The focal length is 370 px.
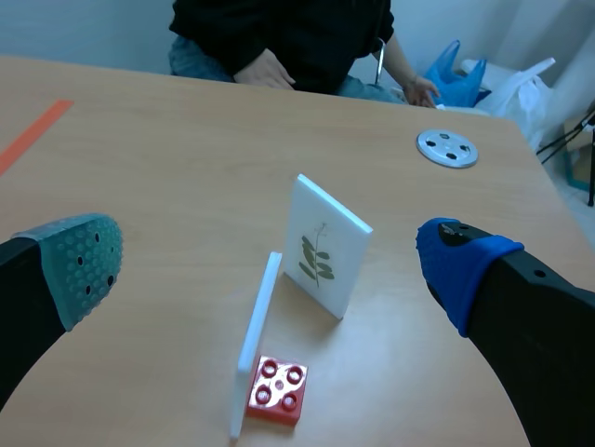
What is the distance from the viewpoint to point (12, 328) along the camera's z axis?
7.1 centimetres

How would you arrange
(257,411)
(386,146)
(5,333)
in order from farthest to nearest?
(386,146), (257,411), (5,333)

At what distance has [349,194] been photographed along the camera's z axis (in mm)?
396

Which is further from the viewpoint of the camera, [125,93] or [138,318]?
[125,93]

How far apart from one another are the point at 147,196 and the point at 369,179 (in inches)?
9.41

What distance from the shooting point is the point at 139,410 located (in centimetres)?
22.8

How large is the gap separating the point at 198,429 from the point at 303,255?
0.133m

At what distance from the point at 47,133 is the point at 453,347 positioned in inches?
18.48

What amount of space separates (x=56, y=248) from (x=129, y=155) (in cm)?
35.3

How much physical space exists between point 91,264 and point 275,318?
0.207 meters

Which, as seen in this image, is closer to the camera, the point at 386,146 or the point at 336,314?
the point at 336,314

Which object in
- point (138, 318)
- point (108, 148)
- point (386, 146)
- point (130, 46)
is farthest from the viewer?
point (130, 46)

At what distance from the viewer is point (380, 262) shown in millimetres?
337

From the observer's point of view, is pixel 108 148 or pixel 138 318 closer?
pixel 138 318

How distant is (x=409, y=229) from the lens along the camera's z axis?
1.213ft

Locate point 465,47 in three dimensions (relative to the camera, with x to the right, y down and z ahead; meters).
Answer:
(0.652, -0.699, 1.450)

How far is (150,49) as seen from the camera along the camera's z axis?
1067mm

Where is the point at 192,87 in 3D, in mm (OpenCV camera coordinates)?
(-156, -190, 512)

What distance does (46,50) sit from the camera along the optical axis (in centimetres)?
95.5

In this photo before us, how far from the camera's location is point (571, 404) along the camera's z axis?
6.4 centimetres

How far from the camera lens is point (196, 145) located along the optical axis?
0.422m

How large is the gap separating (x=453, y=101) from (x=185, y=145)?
123.7 centimetres

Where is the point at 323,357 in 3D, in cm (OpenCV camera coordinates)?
(1.4, 10.0, 26.8)
